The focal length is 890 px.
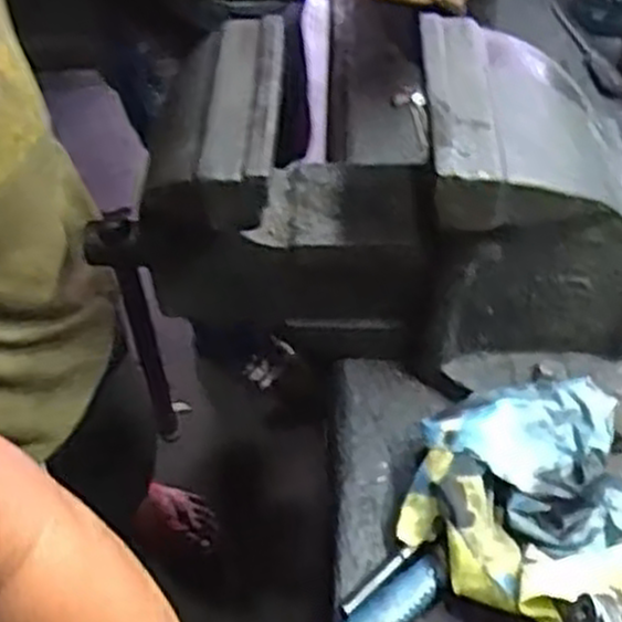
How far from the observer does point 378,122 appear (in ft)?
3.633

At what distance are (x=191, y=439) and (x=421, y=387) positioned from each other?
103.9 centimetres

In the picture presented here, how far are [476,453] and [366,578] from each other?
0.420ft

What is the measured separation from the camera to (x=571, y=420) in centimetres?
67.9

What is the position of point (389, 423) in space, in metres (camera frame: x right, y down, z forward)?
(0.068, 0.098, 0.777)

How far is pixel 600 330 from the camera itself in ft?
2.468

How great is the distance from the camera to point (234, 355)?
1791 mm

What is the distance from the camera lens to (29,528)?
0.397 m

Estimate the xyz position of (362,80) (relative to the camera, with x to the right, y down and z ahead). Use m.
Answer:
(0.063, -0.280, 1.068)

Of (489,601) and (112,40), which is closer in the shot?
(489,601)

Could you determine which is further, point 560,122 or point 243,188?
point 560,122

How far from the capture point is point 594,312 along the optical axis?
73.5cm

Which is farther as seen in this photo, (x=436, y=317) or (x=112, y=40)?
(x=112, y=40)

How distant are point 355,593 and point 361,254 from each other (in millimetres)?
265

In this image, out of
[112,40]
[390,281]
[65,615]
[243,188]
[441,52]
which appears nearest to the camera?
[65,615]

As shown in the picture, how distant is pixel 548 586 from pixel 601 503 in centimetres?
11.4

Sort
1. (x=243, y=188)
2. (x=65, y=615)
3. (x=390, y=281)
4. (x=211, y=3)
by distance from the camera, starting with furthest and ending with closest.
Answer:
(x=211, y=3) → (x=390, y=281) → (x=243, y=188) → (x=65, y=615)

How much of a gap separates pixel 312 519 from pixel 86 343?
911 millimetres

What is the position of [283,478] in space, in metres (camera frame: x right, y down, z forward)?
(-0.052, 0.314, 1.682)

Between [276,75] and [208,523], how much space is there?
3.702 feet

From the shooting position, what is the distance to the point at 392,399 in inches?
31.39

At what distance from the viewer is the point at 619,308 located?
28.71 inches

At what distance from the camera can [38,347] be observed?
0.763 metres
